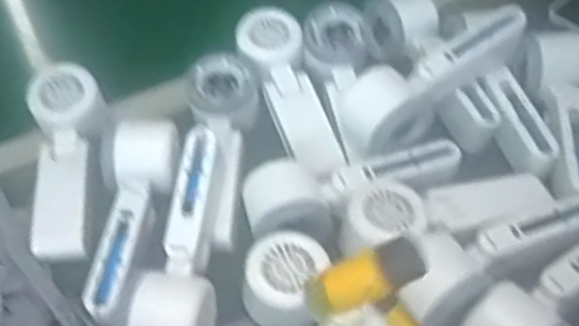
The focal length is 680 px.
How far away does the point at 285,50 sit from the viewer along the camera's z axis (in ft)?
1.903

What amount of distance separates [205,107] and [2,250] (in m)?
0.190

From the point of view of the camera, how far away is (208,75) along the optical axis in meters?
0.563

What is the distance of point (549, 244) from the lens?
0.471 m

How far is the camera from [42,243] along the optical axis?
19.59 inches

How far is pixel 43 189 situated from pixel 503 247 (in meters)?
0.342

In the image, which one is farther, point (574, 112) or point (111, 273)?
point (574, 112)

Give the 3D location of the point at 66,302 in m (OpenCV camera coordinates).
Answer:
(-0.159, 0.099, 0.481)

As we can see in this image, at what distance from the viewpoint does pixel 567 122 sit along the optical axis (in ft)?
1.807

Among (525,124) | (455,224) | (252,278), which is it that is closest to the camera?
(252,278)

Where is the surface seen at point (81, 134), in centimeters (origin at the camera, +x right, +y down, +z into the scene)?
(-17.0, -2.4, 55.4)

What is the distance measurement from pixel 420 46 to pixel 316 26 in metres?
0.094

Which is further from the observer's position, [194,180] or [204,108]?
[204,108]

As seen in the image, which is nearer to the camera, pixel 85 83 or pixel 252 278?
pixel 252 278

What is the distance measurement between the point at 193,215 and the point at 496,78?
27.9 centimetres

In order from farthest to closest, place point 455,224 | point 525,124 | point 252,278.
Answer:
point 525,124, point 455,224, point 252,278

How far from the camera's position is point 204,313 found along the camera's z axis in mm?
449

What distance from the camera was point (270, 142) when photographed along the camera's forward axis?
1.956 feet

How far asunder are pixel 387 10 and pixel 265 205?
21.7cm

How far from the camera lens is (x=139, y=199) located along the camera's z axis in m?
0.499

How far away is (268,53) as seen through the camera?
1.896 feet

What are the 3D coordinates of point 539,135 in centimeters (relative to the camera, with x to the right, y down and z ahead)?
(19.6, -2.2, 54.5)

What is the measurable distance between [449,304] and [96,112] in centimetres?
31.4
